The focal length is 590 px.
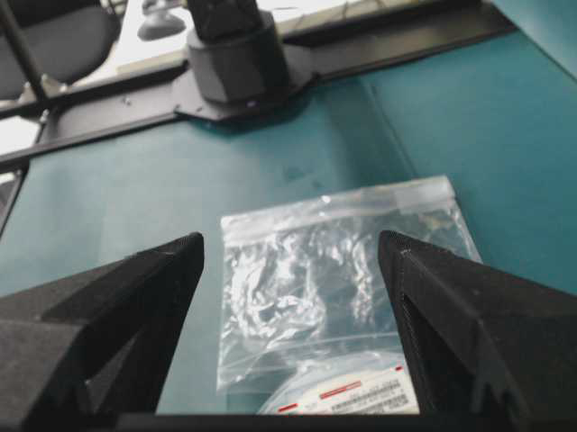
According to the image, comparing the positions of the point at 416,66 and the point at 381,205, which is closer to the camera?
the point at 381,205

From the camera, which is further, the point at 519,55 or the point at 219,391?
the point at 519,55

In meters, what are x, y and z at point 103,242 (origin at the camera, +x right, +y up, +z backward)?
(-0.193, -0.019, -0.621)

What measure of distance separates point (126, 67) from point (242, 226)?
2.178ft

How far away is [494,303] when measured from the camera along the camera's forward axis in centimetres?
9.0

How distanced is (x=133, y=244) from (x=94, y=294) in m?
0.529

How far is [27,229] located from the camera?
26.41 inches

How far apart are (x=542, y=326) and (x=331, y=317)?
15.62 inches

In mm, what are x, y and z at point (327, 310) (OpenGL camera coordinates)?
(35, -70, -481)

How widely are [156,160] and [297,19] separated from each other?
0.540 metres

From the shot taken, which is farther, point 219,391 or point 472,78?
point 472,78

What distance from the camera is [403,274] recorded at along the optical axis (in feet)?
0.428

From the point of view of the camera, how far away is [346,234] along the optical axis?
1.798ft

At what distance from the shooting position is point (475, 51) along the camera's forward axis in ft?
2.544

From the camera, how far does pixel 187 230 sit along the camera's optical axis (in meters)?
0.606

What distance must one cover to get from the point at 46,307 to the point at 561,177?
0.554 metres

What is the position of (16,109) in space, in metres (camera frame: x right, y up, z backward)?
(-0.421, 0.181, -0.917)

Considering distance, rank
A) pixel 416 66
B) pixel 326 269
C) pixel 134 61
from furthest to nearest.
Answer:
pixel 134 61
pixel 416 66
pixel 326 269

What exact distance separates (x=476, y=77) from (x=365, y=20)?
0.793 feet

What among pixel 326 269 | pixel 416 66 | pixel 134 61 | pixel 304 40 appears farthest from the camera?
pixel 134 61

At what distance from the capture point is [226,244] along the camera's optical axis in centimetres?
57.8

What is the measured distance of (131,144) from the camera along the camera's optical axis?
2.530 feet

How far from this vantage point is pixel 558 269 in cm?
47.0
